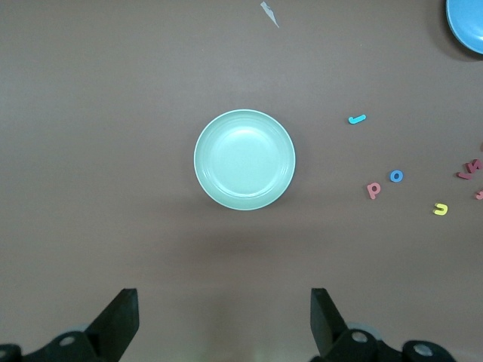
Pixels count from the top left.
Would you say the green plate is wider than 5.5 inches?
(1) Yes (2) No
(1)
